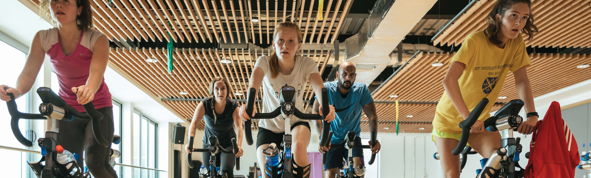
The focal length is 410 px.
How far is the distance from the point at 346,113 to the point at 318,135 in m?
0.46

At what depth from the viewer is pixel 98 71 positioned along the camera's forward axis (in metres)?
1.94

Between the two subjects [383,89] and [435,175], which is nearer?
[383,89]

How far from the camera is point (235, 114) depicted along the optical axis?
388 centimetres

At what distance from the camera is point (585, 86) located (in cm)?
900

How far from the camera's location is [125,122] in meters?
9.89

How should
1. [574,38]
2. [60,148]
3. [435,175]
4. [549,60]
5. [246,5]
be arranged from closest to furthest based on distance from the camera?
1. [60,148]
2. [246,5]
3. [574,38]
4. [549,60]
5. [435,175]

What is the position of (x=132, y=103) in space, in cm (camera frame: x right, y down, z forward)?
(-407, 35, 1011)

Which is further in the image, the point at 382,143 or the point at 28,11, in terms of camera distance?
the point at 382,143

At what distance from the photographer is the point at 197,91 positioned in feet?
32.1

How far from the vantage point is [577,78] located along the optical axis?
8453mm

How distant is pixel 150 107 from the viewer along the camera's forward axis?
10.7 meters

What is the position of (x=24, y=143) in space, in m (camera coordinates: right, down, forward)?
(-1.16, 0.23, 1.73)

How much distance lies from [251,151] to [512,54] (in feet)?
54.0

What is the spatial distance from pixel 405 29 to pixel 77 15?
416 centimetres

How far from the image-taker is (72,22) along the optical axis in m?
2.07

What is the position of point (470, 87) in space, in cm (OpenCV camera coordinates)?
(91, -1, 210)

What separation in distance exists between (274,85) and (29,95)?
4.70 m

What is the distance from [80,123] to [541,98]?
37.9 feet

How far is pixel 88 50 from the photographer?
2.06 meters

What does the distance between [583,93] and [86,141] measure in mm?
10426

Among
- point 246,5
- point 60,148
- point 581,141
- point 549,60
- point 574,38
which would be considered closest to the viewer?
point 60,148

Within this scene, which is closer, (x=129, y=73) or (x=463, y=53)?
(x=463, y=53)
